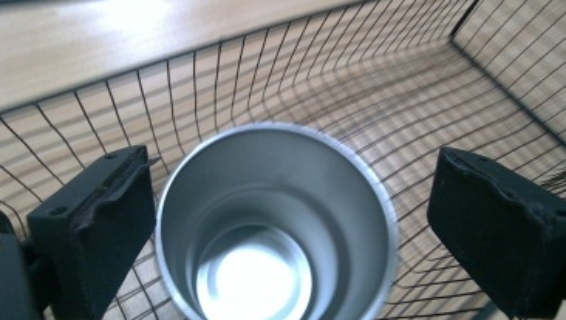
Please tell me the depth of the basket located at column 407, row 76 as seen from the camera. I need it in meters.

0.284

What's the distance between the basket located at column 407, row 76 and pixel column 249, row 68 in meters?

0.131

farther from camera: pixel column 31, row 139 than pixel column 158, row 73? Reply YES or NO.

NO.

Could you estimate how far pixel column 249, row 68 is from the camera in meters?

0.258

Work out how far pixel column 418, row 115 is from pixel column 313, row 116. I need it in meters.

0.085

